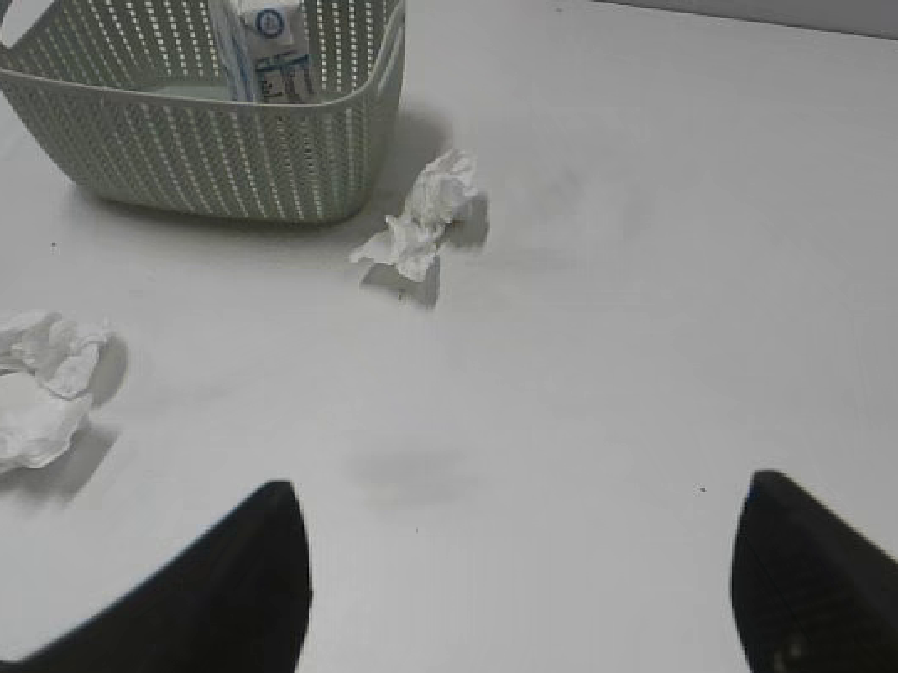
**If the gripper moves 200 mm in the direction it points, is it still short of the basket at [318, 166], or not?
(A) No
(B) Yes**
B

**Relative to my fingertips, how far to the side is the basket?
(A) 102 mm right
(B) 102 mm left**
B

